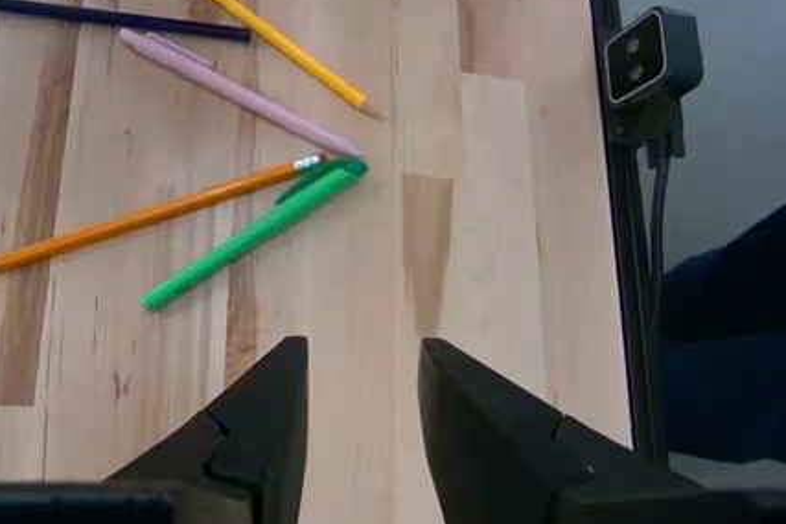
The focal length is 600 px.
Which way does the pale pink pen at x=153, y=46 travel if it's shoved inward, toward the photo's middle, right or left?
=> right
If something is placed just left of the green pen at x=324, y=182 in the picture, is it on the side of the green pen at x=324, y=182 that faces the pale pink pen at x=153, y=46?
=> yes
